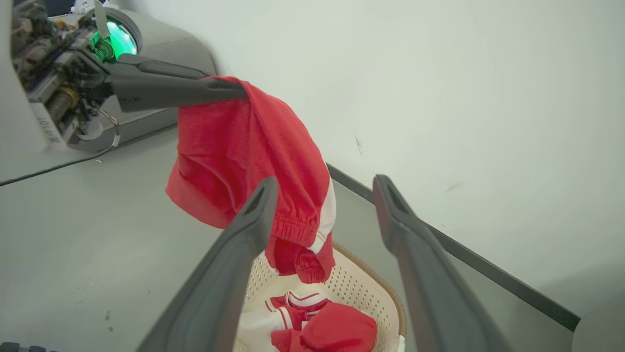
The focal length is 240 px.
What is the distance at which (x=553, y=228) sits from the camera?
39.5cm

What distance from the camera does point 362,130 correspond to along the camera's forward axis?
612 mm

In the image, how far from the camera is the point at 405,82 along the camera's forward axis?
483mm

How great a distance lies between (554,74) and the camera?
1.053ft

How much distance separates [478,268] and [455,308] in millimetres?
608

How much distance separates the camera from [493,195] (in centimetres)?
44.8

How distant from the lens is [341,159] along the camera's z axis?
0.715 meters

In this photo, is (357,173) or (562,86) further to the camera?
(357,173)

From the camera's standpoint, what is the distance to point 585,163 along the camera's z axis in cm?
33.2

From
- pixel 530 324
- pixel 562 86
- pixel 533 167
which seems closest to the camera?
pixel 562 86

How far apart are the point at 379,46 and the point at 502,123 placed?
0.269 m

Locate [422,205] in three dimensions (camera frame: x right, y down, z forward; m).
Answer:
(0.259, 0.076, 0.574)

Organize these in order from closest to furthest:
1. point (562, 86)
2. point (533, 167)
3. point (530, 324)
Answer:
1. point (562, 86)
2. point (533, 167)
3. point (530, 324)

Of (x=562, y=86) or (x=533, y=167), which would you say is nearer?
(x=562, y=86)

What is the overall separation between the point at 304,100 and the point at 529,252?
619 millimetres

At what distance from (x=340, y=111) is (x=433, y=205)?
12.82 inches

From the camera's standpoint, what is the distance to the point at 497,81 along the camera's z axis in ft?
1.228

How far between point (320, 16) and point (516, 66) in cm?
39.8

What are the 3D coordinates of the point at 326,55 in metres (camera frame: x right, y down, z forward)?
(0.033, -0.289, 0.592)

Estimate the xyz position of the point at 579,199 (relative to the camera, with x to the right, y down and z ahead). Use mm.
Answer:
(409, 40, 354)

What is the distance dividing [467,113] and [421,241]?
448 mm

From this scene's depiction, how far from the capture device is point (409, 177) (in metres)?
0.569

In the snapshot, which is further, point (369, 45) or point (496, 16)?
point (369, 45)
